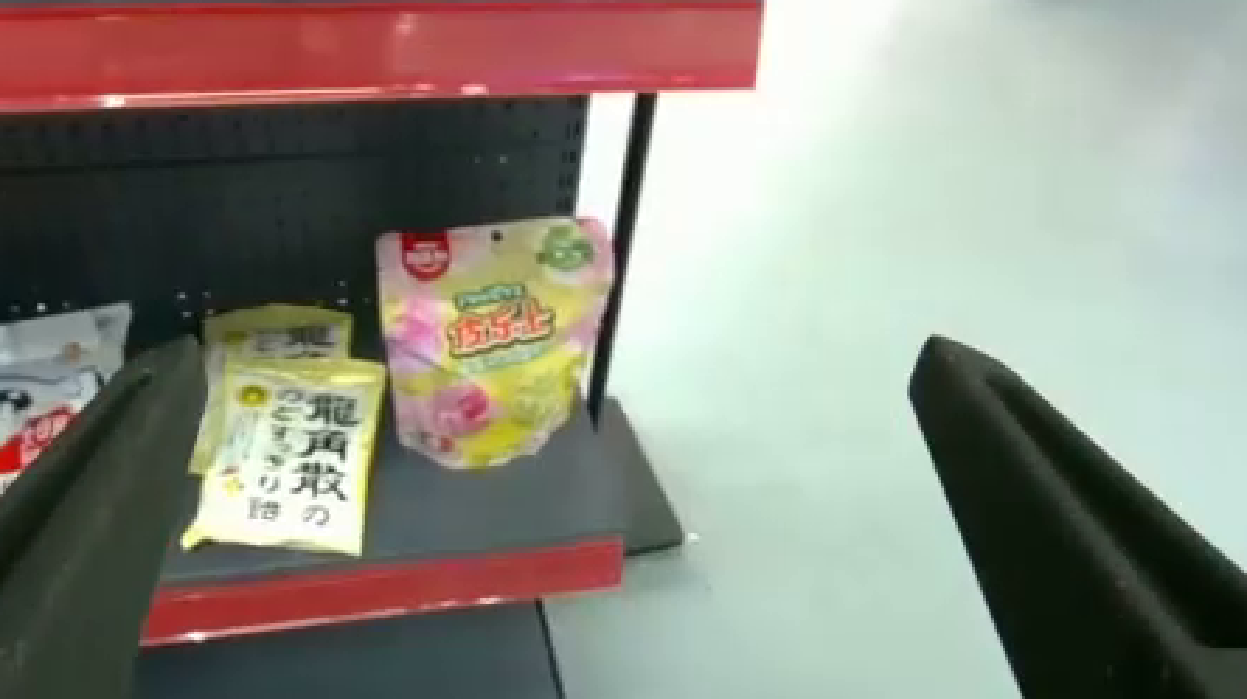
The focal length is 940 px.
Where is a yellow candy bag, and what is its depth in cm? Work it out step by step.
Pixel: (282, 495)
Edges: (213, 446), (369, 467)
Size in pixels = sqrt((369 - 213)^2 + (467 - 446)^2) = 157 px
Physical size ≈ 12.3 cm
Distance from the camera = focal length * physical size / size in pixels = 940 * 12.3 / 157 = 73.6 cm
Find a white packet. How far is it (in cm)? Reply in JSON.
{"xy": [15, 374], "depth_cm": 74.2}
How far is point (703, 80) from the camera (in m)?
0.431
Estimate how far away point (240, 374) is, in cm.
79.1
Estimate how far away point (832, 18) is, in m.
2.789
